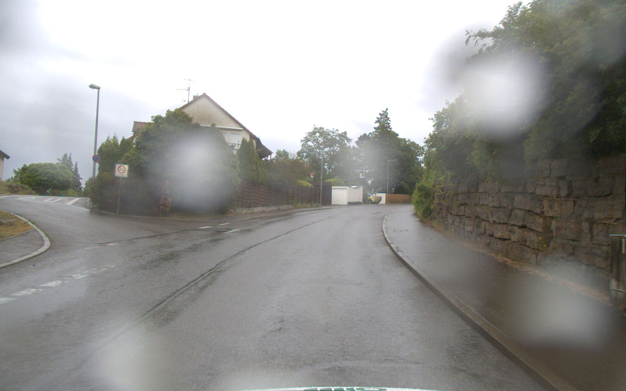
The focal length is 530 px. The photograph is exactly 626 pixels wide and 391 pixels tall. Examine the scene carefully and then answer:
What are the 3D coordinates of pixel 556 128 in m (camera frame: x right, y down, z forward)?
(3.94, -1.00, 8.72)

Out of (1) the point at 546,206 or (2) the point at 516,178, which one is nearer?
(1) the point at 546,206

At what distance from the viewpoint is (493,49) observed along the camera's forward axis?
8.23 m

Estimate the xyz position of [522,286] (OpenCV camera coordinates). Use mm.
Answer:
(3359, 1480, 8633)

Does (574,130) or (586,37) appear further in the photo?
(574,130)

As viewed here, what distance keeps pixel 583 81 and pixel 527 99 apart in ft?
3.79

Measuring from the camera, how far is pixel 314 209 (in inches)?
1994

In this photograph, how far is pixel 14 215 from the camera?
19.1m

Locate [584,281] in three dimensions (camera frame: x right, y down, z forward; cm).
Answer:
(423, 135, 838)

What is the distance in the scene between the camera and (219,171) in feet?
88.3

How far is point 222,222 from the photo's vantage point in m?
26.4

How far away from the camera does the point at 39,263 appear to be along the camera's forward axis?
411 inches

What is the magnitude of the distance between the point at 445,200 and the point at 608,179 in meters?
14.8

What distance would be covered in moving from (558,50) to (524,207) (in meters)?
5.62

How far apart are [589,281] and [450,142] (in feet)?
29.1

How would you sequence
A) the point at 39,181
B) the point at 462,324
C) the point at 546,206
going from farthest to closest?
the point at 39,181
the point at 546,206
the point at 462,324

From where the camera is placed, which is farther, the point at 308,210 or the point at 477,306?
the point at 308,210

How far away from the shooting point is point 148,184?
29.4m

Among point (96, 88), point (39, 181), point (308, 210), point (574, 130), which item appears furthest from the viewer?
point (39, 181)

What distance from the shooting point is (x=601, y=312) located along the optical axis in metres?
6.79

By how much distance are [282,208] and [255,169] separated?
906cm

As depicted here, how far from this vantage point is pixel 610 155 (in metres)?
8.79

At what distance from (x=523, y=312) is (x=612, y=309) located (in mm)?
1299
